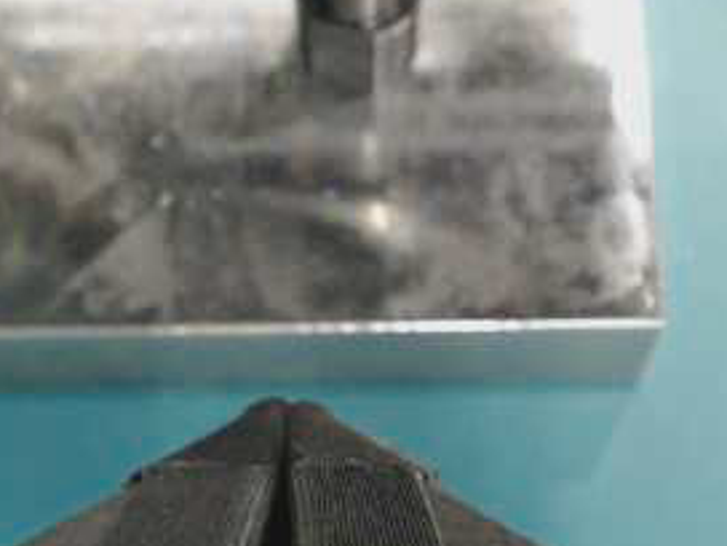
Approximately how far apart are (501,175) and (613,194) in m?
0.017

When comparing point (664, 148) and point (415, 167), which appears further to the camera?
point (664, 148)

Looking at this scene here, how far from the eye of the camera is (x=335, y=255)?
0.836 ft

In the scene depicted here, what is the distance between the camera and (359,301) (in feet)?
0.826

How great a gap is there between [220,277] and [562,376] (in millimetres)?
56

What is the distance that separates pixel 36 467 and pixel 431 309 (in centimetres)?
6.8

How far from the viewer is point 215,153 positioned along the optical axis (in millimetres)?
262

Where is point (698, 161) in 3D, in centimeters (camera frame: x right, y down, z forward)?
(5.6, -1.8, 28.5)

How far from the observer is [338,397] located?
0.268m

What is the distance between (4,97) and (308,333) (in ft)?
0.203

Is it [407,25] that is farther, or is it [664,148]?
[664,148]

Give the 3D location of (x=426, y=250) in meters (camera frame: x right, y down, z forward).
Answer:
(0.009, -0.003, 0.255)

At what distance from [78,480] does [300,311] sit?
0.150 ft

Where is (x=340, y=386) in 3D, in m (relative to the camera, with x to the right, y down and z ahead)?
(-0.004, 0.018, 0.268)

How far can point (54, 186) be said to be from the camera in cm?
26.0

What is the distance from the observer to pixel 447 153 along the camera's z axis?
10.30 inches

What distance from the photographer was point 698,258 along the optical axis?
278 mm

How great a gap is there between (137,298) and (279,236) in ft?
0.076

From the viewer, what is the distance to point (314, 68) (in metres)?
0.265

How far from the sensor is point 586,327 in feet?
0.821
